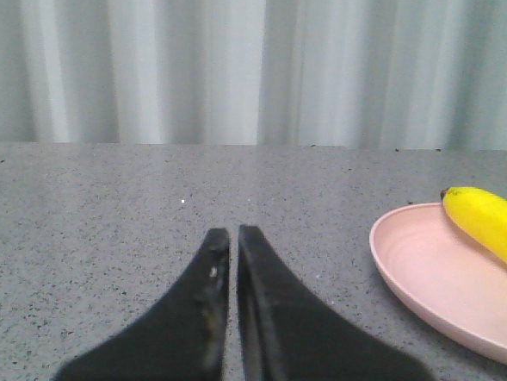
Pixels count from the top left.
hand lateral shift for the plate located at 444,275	Right by 176mm.
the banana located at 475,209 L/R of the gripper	Right.
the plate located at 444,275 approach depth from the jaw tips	193mm.
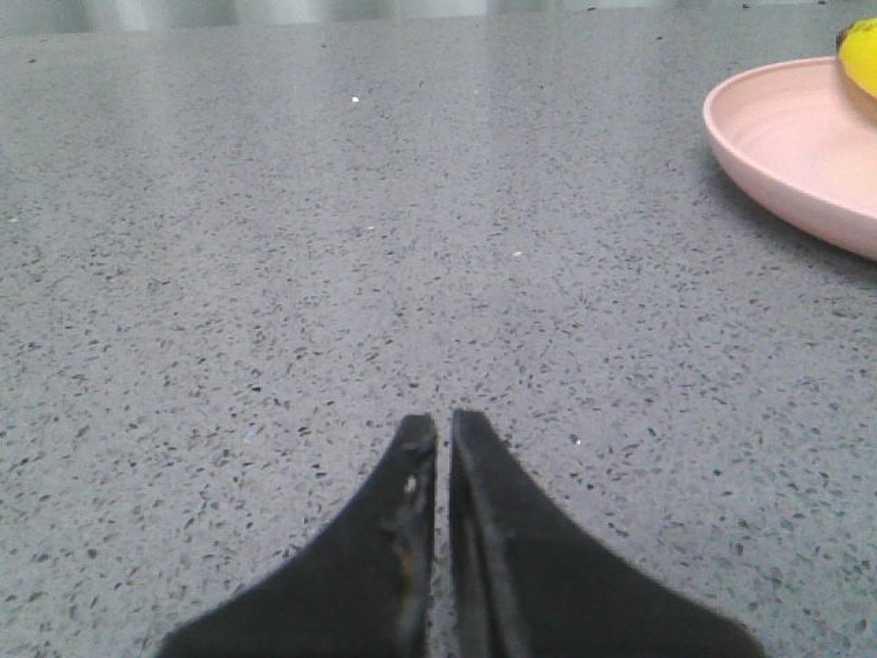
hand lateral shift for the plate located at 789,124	Right by 178mm.
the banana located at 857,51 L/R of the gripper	Right.
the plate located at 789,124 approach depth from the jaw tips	248mm.
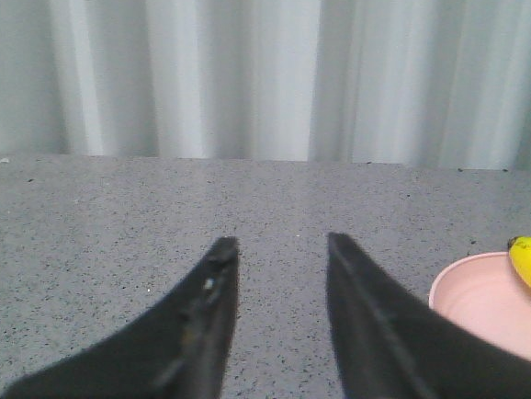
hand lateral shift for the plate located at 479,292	Right by 172mm.
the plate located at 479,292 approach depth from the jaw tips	225mm.
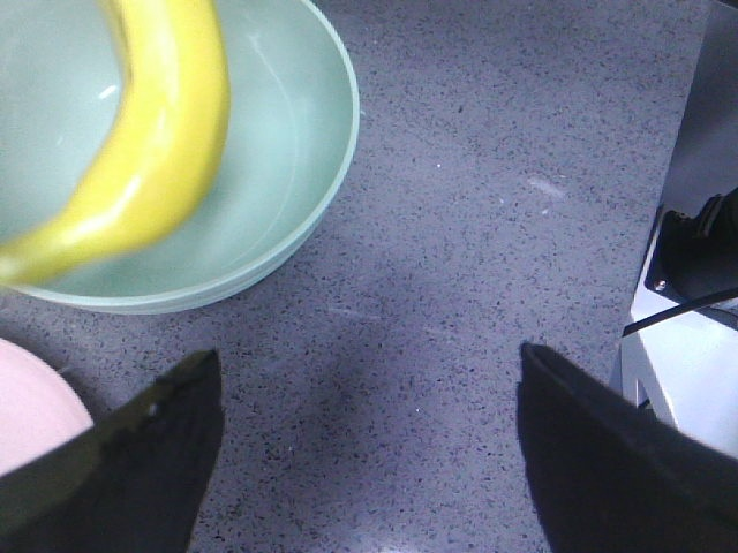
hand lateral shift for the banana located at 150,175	Left by 73mm.
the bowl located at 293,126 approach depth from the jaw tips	234mm.
